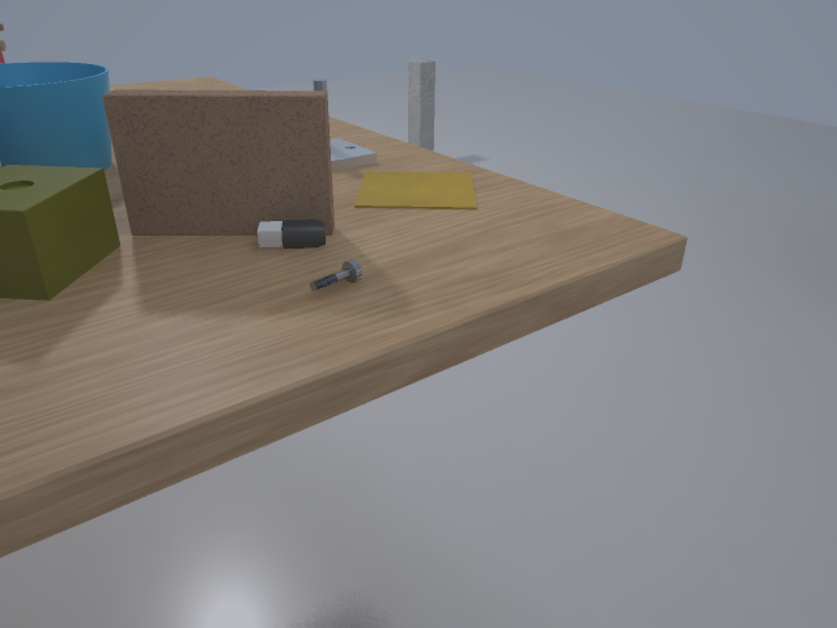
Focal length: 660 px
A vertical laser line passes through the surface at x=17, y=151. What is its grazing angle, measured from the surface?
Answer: 10°
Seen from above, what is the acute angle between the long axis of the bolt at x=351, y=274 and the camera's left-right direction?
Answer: 47°
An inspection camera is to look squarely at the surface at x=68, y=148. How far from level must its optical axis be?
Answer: 10°
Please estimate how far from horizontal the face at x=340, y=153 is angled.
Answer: 3°
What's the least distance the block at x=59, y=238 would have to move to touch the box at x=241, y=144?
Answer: 2 cm
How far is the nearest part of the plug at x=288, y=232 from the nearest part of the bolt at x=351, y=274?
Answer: 5 cm
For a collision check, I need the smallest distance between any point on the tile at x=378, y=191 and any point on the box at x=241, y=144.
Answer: 4 cm
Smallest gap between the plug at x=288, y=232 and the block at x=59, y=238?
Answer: 10 cm
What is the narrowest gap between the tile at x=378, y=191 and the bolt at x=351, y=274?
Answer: 13 cm
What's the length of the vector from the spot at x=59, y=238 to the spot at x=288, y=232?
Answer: 14 cm
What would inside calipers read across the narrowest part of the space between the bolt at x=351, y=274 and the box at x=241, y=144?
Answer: 7 cm
